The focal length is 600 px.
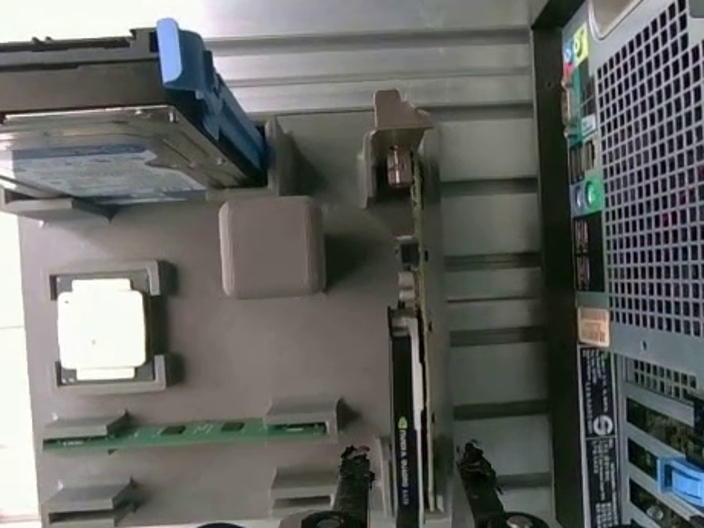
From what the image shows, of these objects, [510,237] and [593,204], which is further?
[510,237]

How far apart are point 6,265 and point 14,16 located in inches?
5.16

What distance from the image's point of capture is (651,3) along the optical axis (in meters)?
0.212

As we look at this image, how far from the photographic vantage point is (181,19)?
12.85 inches

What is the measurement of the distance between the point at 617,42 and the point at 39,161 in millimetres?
223

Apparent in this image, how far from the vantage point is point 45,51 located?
0.169m

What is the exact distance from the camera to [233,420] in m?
0.312

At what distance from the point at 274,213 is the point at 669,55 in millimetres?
143

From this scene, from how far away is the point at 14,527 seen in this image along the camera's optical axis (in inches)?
12.70

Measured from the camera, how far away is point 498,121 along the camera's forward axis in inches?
12.62

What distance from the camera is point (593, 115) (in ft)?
0.878

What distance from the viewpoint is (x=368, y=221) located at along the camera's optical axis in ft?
1.036

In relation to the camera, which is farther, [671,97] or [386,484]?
[386,484]

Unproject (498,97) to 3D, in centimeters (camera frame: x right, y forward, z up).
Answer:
(7.8, 32.1, 8.9)

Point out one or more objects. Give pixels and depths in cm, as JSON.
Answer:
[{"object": "gpu", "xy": [410, 380], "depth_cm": 23.7}]

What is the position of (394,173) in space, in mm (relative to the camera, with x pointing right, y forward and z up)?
(17, 243, 36)

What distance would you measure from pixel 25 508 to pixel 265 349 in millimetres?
156

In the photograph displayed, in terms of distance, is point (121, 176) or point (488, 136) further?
point (488, 136)
